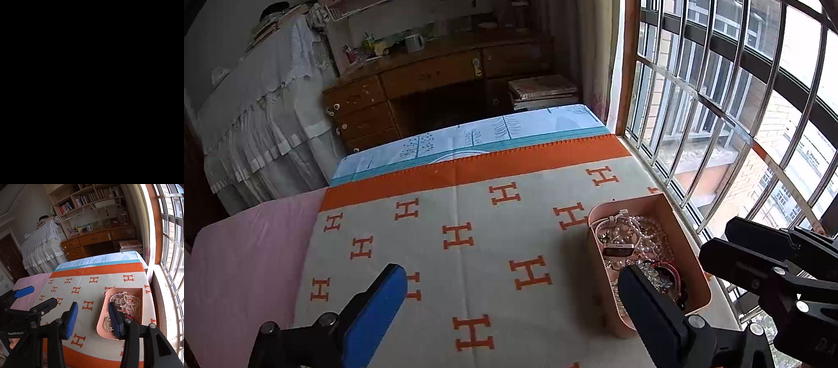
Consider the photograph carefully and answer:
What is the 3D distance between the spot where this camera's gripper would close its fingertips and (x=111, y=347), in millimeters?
187

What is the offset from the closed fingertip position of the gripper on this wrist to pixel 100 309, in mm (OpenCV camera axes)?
(29, 80, 180)

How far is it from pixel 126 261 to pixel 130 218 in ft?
3.511

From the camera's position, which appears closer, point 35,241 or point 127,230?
point 127,230

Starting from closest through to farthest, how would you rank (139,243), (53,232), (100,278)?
(100,278) → (139,243) → (53,232)

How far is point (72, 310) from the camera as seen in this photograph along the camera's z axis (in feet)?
0.314

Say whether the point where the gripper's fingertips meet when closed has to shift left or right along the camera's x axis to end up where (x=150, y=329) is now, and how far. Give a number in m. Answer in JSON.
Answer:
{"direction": "right", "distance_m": 0.051}

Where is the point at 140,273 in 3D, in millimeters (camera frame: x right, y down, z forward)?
(231, -17, 371)

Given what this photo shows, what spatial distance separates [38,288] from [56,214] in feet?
4.276

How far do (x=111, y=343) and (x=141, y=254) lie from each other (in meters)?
0.894

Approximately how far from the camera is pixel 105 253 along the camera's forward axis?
1.526 m

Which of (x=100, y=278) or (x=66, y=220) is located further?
(x=66, y=220)

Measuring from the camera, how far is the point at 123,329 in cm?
6.5

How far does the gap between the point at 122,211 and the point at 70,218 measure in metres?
0.922

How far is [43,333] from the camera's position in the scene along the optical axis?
0.189 ft

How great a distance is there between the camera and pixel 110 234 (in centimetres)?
105.6

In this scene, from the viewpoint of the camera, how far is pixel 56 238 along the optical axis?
4.473 ft

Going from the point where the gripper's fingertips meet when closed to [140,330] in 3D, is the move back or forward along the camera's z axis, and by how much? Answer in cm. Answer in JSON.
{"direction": "back", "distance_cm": 6.6}

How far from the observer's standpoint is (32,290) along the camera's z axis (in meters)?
0.189

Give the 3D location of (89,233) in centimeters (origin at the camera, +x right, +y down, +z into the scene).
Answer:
(-3.6, -60.9, 112.9)

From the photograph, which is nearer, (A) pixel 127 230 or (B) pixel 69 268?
(B) pixel 69 268

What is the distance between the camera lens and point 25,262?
1852mm

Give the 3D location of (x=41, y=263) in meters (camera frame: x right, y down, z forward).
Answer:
(-1.077, -0.270, 1.612)

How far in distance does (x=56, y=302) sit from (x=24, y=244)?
8.423 feet

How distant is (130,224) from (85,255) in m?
0.871

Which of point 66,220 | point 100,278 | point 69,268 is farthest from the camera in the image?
point 66,220

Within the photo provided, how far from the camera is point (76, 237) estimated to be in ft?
3.989
